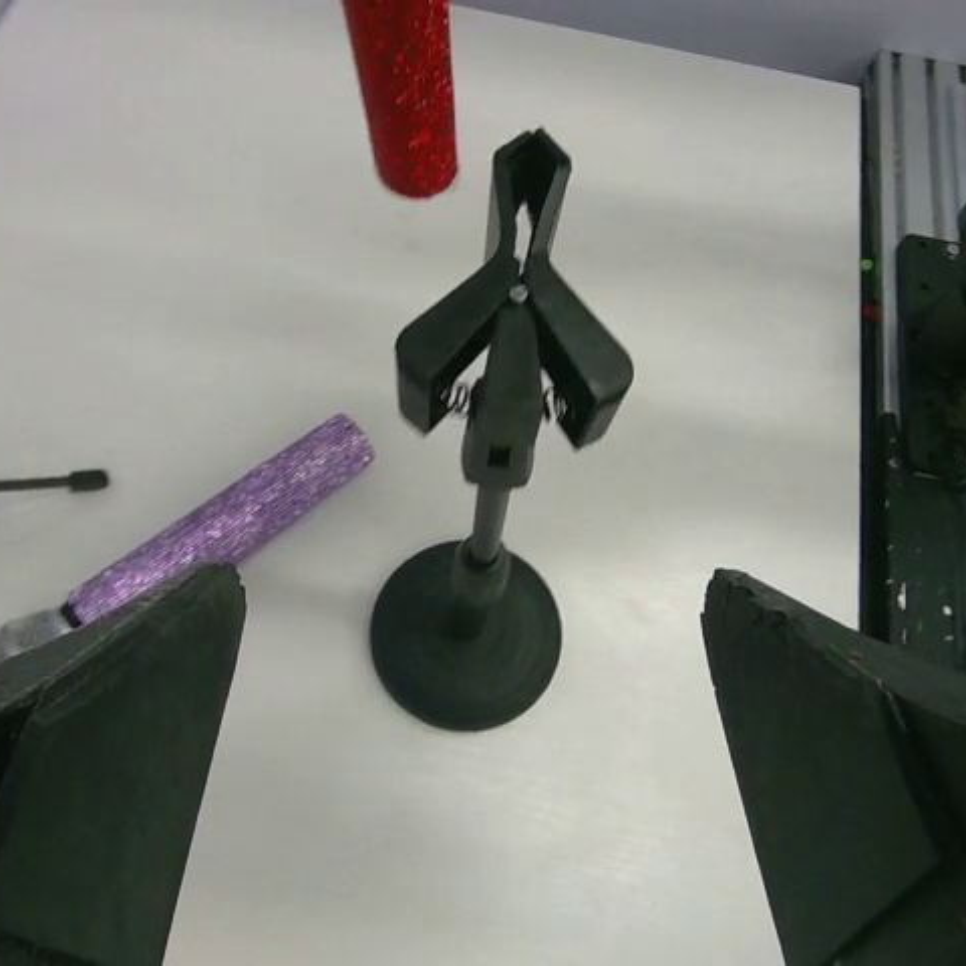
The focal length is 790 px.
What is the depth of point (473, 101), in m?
0.624
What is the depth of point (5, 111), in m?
0.587
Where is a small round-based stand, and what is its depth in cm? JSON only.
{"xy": [467, 628], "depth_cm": 42.7}
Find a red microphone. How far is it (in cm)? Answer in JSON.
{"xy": [399, 39], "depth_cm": 28.2}
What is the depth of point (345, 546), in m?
0.472
